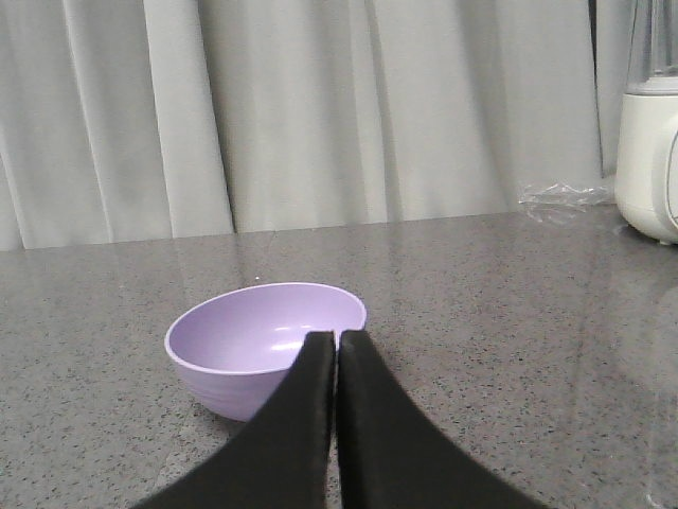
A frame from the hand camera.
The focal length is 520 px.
between the surface at x=539, y=420 and the white appliance near x=648, y=159 which is further from camera
The more distant is the white appliance near x=648, y=159.
Camera-to-bowl near x=249, y=350 range?
Maybe 39cm.
What's the front-to-back distance from the surface at x=53, y=363 to the surface at x=88, y=174, relative to the camera?
Approximately 34cm.
Need depth of the surface at x=323, y=423 from the camera.
8cm.
Which has the lower depth value, the surface at x=637, y=177 or the surface at x=376, y=105?
The surface at x=637, y=177 is closer to the camera.
What is the distance between the white appliance near x=648, y=159 and the bowl near x=249, y=350, measured point to point?
Best guess: 45cm.
need distance the surface at x=539, y=420 to the surface at x=553, y=120
Around 56cm.
Tell me the distance between the surface at x=376, y=105 and the surface at x=88, y=174.
44cm or so.
